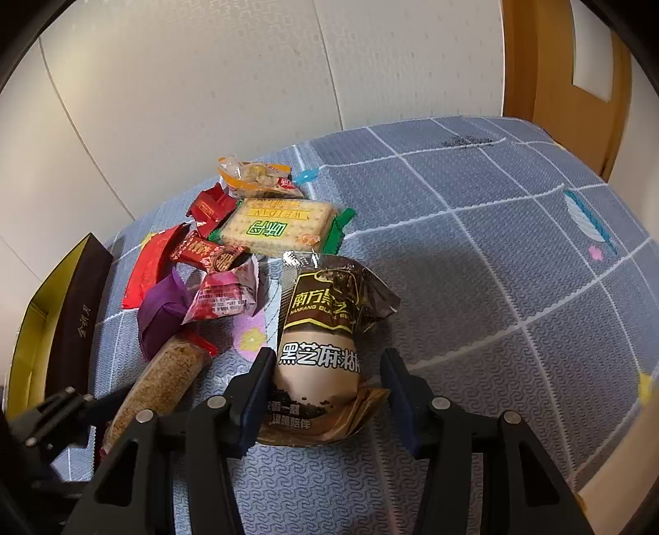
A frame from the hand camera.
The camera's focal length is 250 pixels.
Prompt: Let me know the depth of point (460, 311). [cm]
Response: roughly 13.5 centimetres

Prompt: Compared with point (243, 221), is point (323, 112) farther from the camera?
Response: yes

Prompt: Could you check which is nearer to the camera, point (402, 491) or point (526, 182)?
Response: point (402, 491)

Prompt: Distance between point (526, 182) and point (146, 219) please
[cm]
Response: roughly 48.7 centimetres

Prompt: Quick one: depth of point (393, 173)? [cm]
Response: roughly 22.4 centimetres

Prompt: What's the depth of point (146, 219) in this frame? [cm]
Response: roughly 29.3 centimetres

